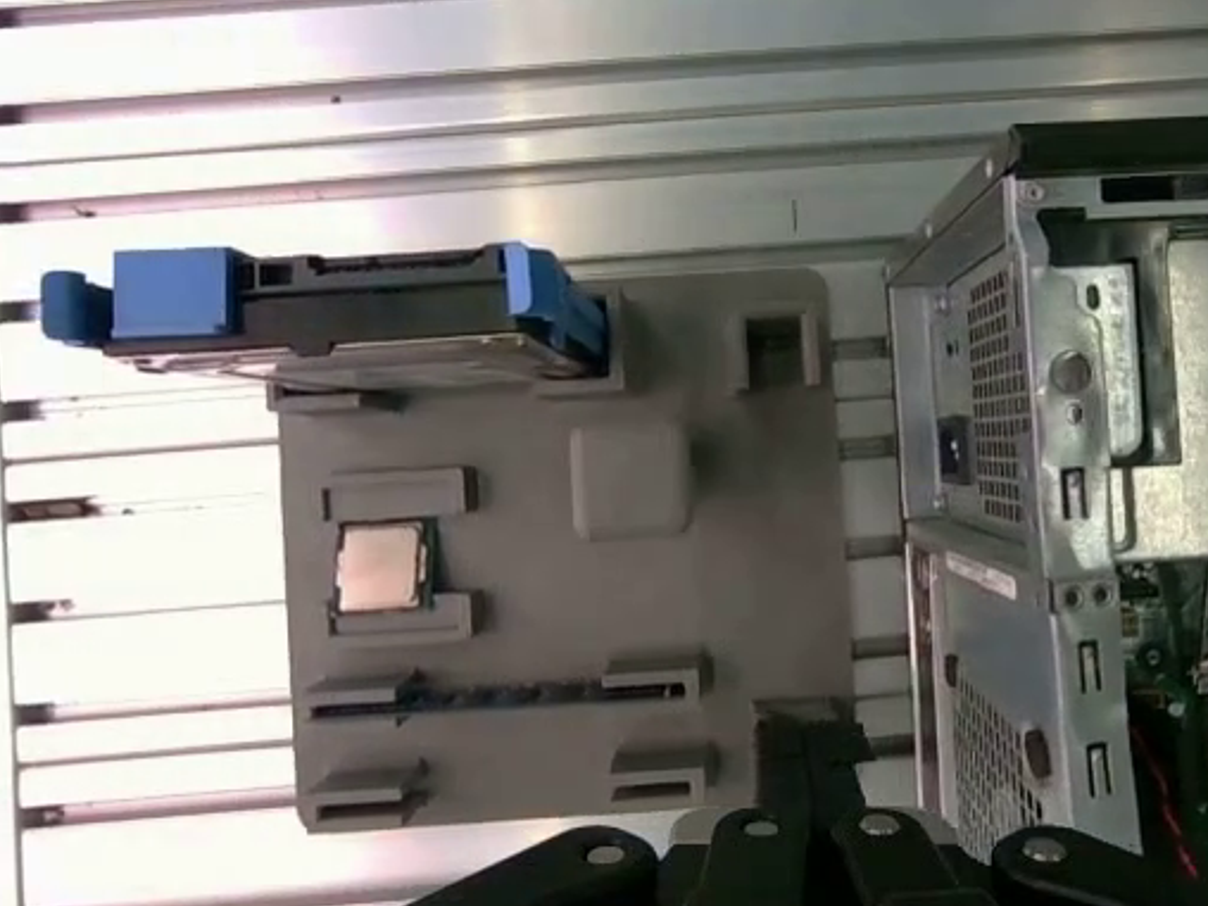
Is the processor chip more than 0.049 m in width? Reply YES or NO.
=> NO.
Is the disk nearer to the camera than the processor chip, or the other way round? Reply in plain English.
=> The disk, I think.
